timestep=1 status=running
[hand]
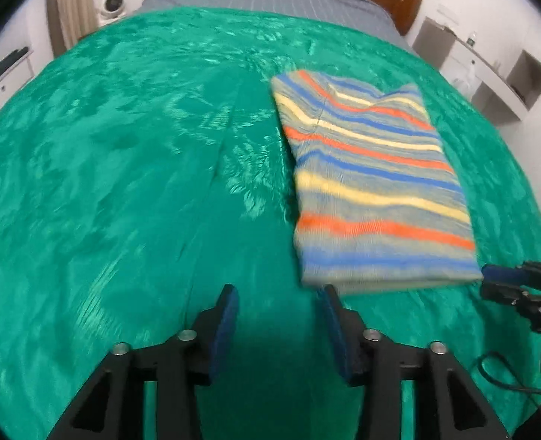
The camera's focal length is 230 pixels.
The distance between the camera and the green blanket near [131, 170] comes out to 15.4 cm.
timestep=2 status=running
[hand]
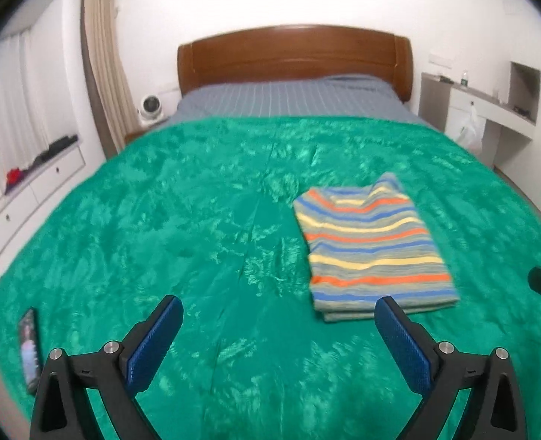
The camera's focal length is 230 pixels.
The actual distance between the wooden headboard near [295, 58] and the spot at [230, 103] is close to 61.2 cm.
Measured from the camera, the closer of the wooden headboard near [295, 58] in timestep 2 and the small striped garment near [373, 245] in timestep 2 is the small striped garment.
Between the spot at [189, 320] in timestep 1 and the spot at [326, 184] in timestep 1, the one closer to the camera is the spot at [189, 320] in timestep 1.
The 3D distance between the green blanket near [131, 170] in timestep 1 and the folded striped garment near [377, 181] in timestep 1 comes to 19.0 cm.
